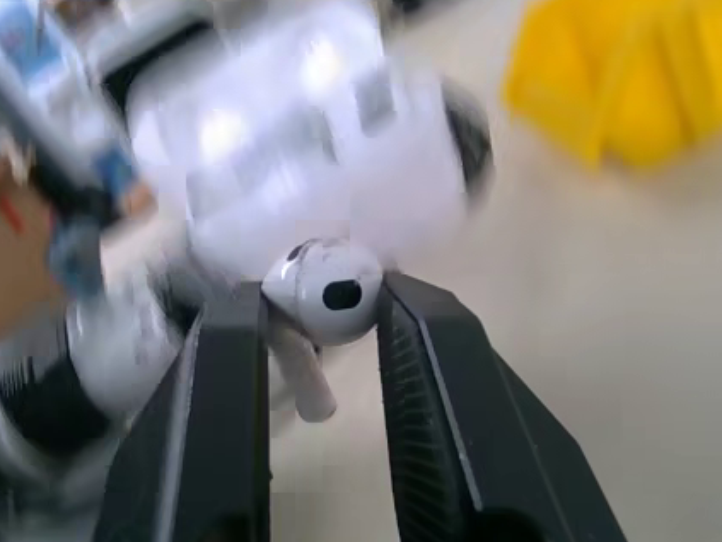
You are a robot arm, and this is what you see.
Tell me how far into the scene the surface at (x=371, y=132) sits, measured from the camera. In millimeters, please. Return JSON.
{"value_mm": 124}
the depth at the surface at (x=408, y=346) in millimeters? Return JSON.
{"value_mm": 80}
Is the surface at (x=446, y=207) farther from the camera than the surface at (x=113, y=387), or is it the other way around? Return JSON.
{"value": "surface at (x=113, y=387)"}
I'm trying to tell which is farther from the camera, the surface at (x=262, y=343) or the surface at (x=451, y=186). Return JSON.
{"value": "surface at (x=451, y=186)"}
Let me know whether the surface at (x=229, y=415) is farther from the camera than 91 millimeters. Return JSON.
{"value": false}
